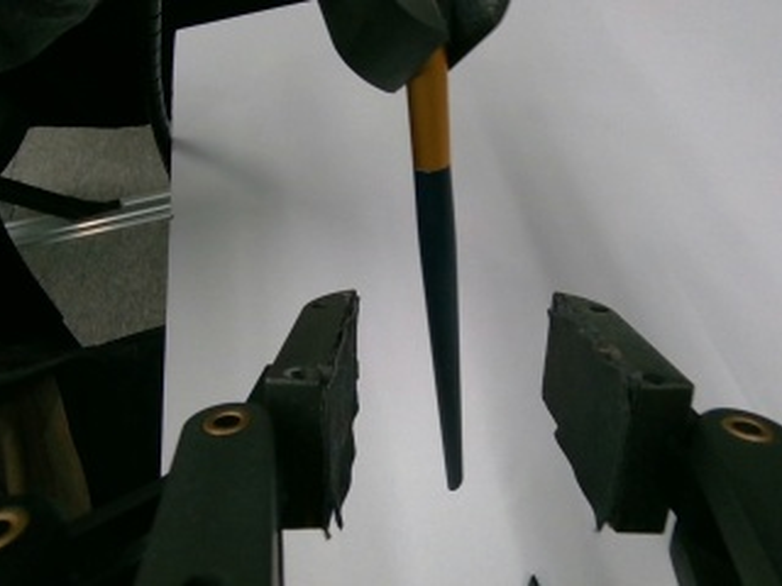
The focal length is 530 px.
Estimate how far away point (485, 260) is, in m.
0.278
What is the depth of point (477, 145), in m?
0.323
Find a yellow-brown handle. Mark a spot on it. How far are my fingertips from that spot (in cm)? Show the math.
Where the fingertips would meet: pixel (442, 324), depth ≈ 11.2 cm
Yellow-brown handle: pixel (428, 86), depth ≈ 8.6 cm
Forward = object depth - fingertip depth = 8.6 - 11.2 = -2.6 cm
Right of the fingertips ≈ -0.4 cm
Down from the fingertips ≈ -4.0 cm
Total distance = √(forward² + right² + down²) = √((-2.6)² + (-0.4)² + (-4.0)²) = 4.8 cm
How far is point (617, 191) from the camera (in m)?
0.293
